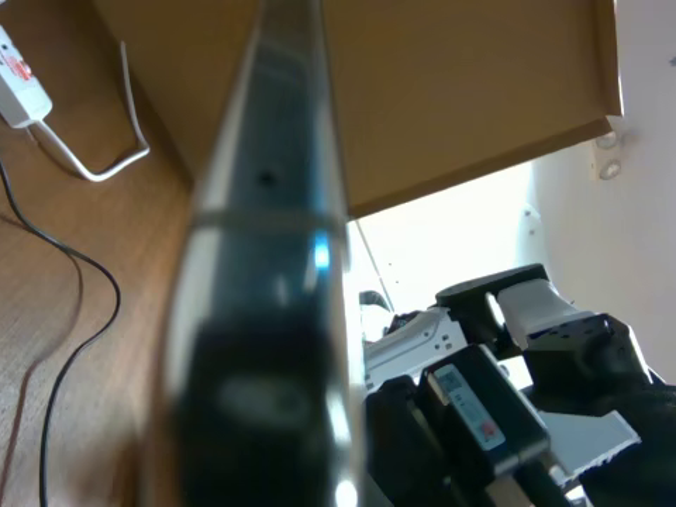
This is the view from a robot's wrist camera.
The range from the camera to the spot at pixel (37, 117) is 438 mm.
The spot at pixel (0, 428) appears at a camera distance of 303 mm.
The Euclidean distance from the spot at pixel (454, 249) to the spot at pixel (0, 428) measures 3109 mm.
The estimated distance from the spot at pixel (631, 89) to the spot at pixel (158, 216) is 3100 mm.
